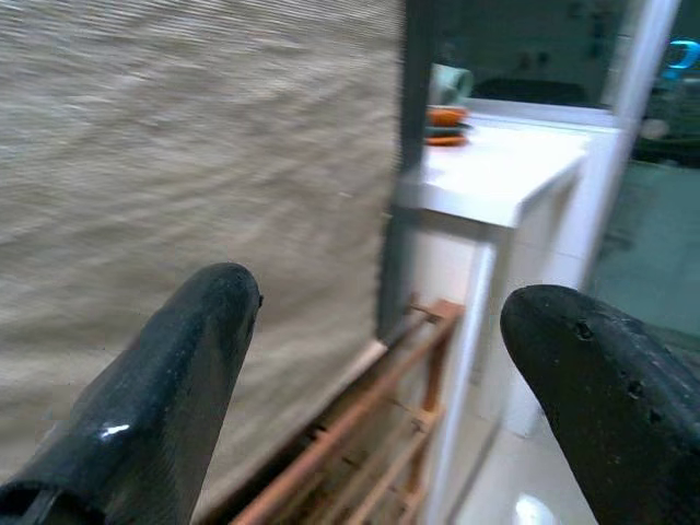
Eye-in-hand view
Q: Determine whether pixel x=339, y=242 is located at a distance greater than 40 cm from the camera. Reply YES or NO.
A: NO
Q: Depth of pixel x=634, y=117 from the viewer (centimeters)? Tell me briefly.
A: The camera sees pixel x=634, y=117 at a depth of 84.5 cm.
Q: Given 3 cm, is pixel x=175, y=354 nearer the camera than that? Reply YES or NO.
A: NO
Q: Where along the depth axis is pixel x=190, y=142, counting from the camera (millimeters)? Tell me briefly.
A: From the lens, pixel x=190, y=142 is about 209 mm away.
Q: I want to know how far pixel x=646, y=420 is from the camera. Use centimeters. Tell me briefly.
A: The camera sees pixel x=646, y=420 at a depth of 6.2 cm.
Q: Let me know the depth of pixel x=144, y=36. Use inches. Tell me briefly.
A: From where the picture was taken, pixel x=144, y=36 is about 7.1 in away.
